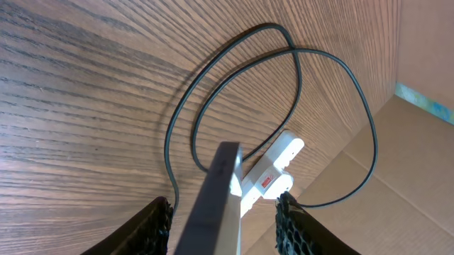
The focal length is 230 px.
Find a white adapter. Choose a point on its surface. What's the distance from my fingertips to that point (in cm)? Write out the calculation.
Where the fingertips would meet: at (225, 209), depth ≈ 9.5 cm
White adapter: at (267, 180), depth ≈ 35.8 cm
Forward = object depth − fingertip depth = 35.8 − 9.5 = 26.3 cm
Right of the fingertips ≈ 6.2 cm
Down from the fingertips ≈ 4.9 cm
Total distance = √(forward² + right² + down²) = √(26.3² + 6.2² + 4.9²) = 27.5 cm
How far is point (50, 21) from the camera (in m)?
0.126
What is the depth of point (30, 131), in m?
0.154
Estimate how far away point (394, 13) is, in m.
0.354
